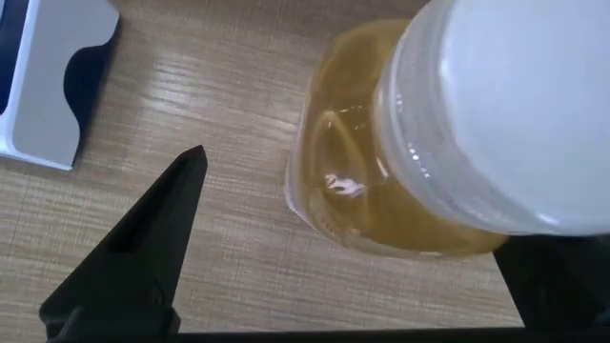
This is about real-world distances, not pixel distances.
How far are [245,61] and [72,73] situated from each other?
103 millimetres

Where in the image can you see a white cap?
(505, 105)

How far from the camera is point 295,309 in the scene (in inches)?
8.07

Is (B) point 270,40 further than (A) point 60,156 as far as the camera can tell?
Yes

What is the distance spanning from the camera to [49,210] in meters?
0.20

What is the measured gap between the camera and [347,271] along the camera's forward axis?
0.21 m

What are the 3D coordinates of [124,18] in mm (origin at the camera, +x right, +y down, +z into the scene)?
(-124, -105, 213)

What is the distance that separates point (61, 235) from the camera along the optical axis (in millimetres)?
196

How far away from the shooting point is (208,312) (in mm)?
199

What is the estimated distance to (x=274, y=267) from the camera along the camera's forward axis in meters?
0.21

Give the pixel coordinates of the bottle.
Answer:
(367, 196)

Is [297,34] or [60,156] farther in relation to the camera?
[297,34]

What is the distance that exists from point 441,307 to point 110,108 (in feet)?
0.87

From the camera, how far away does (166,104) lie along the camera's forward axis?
8.33 inches

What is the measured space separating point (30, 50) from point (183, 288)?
0.15 metres

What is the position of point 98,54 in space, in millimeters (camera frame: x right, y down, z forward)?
(-125, -71, 188)

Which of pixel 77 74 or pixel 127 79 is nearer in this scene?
pixel 77 74

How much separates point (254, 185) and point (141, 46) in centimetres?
12.4

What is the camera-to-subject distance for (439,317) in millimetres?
213
